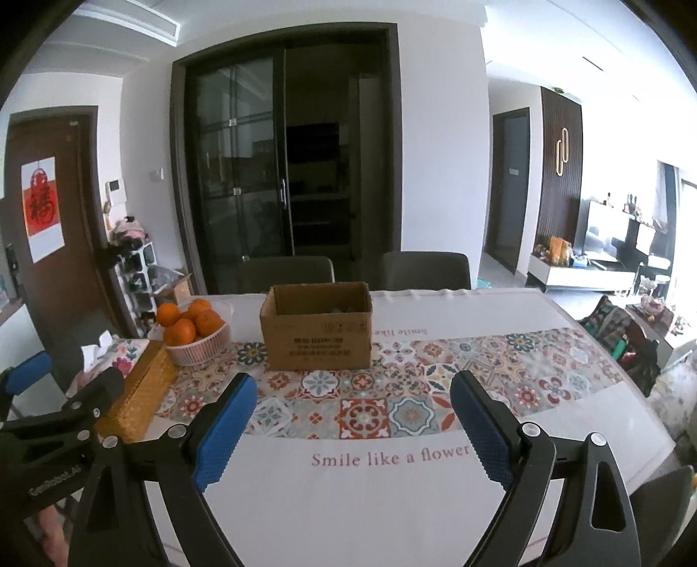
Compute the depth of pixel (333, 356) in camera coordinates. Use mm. 580 mm
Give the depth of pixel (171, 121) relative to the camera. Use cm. 124.4 cm
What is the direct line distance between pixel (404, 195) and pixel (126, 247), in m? 1.986 m
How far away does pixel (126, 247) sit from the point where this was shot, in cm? 141.1 cm
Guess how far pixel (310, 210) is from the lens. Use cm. 339.8 cm
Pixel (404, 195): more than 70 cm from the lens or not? yes
